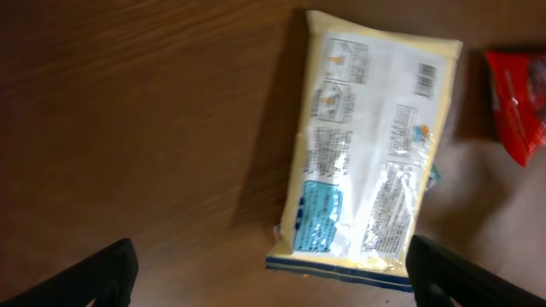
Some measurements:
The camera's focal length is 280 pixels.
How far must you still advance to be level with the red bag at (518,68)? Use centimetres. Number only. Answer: 19.5
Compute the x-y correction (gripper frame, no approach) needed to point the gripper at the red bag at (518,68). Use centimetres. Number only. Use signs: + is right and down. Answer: (+22.9, -3.1)
